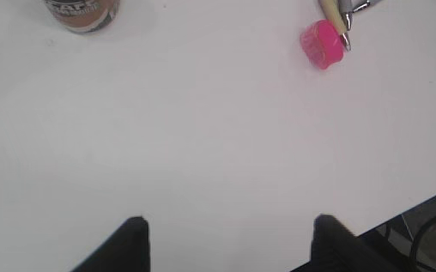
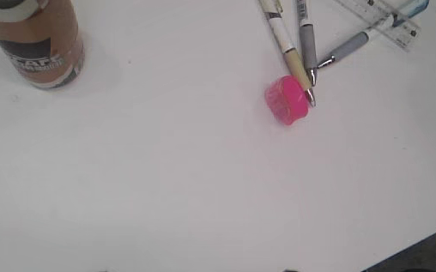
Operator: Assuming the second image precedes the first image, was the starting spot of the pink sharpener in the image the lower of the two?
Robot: Yes
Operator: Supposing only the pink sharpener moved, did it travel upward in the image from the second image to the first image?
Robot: Yes
